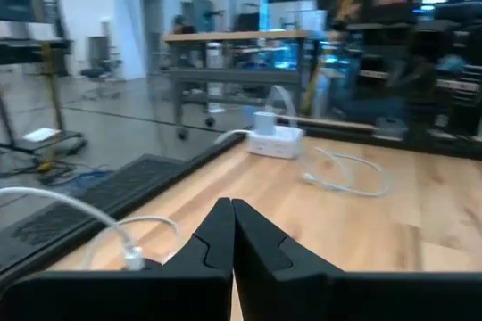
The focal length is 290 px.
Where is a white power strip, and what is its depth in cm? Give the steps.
Pixel: (278, 145)
Edge pixels: (247, 137), (299, 144)
Size in pixels = sqrt((299 - 247)^2 + (144 - 137)^2) = 52 px
Real size: about 10.7 cm
Depth = focal length * real size / size in pixels = 290 * 10.7 / 52 = 59.7 cm
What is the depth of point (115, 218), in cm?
38.4
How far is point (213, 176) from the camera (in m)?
0.51
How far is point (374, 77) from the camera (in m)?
0.52
